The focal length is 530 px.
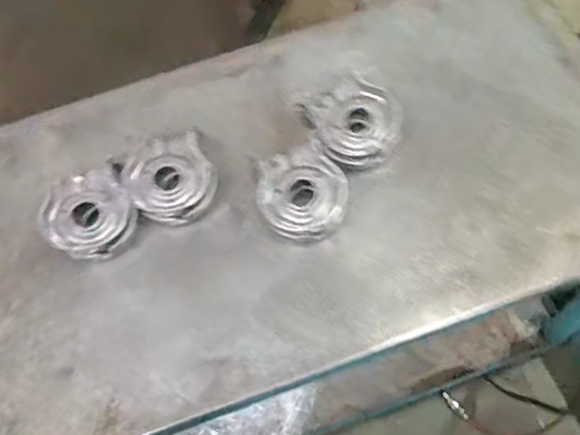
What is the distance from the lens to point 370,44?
764 millimetres

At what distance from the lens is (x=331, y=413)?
113.6cm

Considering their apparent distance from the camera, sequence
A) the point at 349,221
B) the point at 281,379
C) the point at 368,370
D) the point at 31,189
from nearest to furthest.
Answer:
the point at 281,379
the point at 349,221
the point at 31,189
the point at 368,370

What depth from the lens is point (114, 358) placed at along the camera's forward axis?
0.66 metres

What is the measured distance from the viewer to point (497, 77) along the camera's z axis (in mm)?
727

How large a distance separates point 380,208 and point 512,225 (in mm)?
166

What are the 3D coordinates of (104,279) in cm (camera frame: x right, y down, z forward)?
(-23.4, 8.0, 69.9)

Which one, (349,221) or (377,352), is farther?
(349,221)

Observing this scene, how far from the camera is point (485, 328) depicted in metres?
1.13

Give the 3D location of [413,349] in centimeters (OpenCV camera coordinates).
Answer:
(27.2, 28.9, 114.0)

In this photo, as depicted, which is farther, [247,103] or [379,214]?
[247,103]

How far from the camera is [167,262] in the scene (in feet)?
2.30

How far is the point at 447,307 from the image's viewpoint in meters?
0.61

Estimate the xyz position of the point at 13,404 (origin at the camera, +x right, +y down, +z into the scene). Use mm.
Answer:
(-320, 219, 647)

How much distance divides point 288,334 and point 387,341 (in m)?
0.12

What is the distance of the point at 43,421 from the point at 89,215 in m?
0.25

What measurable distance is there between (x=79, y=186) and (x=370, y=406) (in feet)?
2.56

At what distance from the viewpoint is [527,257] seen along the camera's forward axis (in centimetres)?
61.7

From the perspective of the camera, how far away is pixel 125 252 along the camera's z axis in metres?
0.71

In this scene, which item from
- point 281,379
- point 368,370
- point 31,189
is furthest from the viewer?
point 368,370

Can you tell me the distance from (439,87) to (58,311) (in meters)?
0.58

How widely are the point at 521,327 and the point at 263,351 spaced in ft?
2.42

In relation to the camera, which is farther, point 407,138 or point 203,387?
point 407,138
